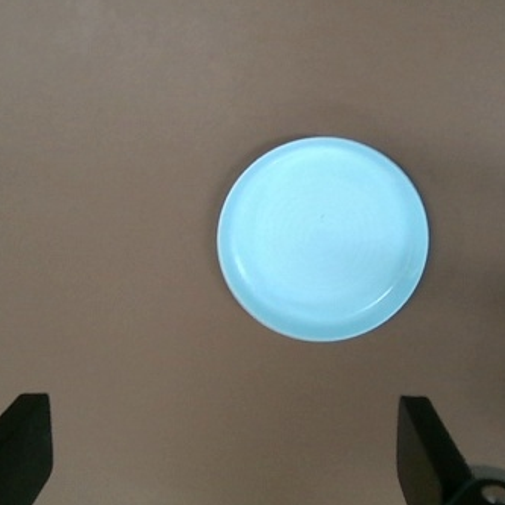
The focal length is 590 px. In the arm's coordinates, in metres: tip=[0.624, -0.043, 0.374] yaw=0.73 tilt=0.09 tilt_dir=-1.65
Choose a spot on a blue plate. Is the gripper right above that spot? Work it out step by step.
Blue plate: at (325, 240)
Where the gripper would land: (277, 213)
Error right in the picture: about 0.043 m
Error up in the picture: about -0.025 m
Picture right, in the arm's axes = (cos(yaw), sin(yaw)) = (cos(0.73), sin(0.73)) = (0.745, 0.667)
Picture up, in the arm's axes = (-sin(yaw), cos(yaw)) = (-0.667, 0.745)
Move = error right * picture right + error up * picture up = 0.043 * (0.745, 0.667) + (-0.025) * (-0.667, 0.745) = (0.049, 0.010) m
New position = tip + move = (0.624, -0.043) + (0.049, 0.010) = (0.673, -0.033) m
Distance to move = sqrt(0.049^2 + 0.010^2) = 0.050 m
Lined up (within 0.02 m)? 0.050 >= 0.02, so no
